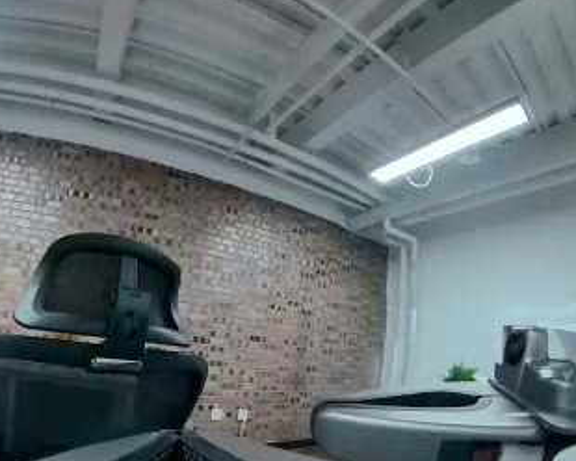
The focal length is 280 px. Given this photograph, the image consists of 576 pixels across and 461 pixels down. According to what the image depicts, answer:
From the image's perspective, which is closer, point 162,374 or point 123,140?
point 162,374

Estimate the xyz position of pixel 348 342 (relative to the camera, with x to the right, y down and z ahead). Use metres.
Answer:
(0.745, 1.244, 3.186)

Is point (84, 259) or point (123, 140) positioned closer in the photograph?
point (84, 259)

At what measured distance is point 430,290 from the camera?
10.848 feet

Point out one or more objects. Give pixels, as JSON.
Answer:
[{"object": "chair", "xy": [80, 368]}]

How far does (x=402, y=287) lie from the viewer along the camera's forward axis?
11.345ft

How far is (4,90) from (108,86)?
83.9 centimetres

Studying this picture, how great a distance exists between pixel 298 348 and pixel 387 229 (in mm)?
1609

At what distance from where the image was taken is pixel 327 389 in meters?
2.836

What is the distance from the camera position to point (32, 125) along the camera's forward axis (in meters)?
1.624

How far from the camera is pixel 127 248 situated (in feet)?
1.529

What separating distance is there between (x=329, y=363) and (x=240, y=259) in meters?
1.532

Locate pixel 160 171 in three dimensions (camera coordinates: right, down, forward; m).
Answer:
(-1.036, -0.540, 2.248)

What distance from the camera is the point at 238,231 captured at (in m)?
2.586

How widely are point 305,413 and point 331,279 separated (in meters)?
1.459

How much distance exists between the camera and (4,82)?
1270 mm

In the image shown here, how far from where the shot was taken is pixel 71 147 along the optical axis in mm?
1806

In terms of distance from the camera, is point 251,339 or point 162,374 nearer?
point 162,374
